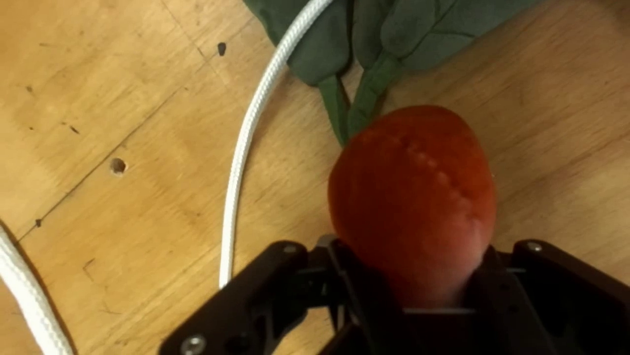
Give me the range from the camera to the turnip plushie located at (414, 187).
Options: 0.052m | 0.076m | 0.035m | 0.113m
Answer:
0.113m
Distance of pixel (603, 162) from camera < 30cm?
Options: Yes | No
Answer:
Yes
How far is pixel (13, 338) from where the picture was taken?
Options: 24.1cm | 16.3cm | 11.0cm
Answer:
24.1cm
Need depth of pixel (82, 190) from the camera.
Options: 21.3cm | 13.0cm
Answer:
21.3cm
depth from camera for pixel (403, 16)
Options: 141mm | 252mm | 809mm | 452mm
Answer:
141mm
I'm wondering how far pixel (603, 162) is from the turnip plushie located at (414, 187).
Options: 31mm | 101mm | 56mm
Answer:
101mm
